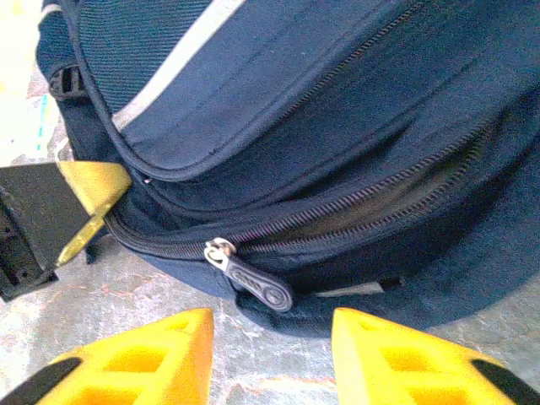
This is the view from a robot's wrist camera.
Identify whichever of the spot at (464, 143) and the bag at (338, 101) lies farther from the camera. the bag at (338, 101)
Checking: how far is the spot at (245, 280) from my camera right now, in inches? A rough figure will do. about 5 in
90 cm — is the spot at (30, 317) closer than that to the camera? yes
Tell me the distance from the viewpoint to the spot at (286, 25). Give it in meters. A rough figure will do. about 0.14 m
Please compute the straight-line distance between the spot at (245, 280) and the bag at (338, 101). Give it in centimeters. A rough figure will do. about 8 cm
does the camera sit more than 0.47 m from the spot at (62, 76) no
